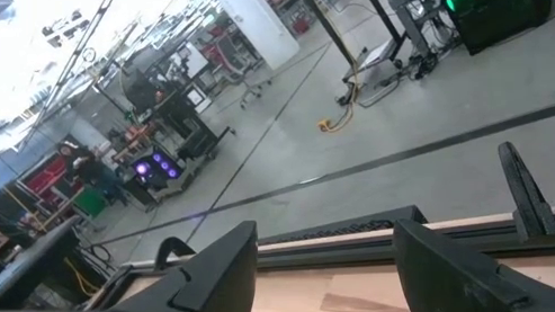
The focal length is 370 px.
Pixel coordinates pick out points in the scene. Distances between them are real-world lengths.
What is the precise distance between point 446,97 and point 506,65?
352 mm

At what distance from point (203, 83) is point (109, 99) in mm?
1189

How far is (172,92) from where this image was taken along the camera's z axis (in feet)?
15.022

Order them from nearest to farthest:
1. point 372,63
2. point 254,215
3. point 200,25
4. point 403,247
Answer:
point 403,247
point 254,215
point 372,63
point 200,25

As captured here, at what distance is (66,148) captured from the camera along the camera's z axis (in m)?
4.374

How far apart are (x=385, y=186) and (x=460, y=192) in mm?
445

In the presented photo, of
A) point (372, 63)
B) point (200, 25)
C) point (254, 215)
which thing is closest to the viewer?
point (254, 215)

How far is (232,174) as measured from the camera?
12.307 ft

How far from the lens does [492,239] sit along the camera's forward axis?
263 millimetres

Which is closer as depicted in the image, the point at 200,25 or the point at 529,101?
the point at 529,101

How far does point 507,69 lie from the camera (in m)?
1.993

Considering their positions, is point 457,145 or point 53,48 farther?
point 53,48

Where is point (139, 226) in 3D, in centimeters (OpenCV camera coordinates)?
(-168.3, 86.7, 444.3)

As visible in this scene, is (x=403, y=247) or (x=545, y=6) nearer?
(x=403, y=247)

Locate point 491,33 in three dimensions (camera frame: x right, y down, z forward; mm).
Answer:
(1345, -770, 2248)

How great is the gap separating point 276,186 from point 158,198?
2.464m

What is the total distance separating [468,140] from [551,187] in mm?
536

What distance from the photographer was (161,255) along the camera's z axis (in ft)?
2.206

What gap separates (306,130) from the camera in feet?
10.944

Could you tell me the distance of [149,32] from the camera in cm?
471.3

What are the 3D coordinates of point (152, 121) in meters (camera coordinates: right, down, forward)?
(-1.539, -0.427, 4.551)

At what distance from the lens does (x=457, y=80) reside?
2.259 m

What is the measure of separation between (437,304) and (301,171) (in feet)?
8.813
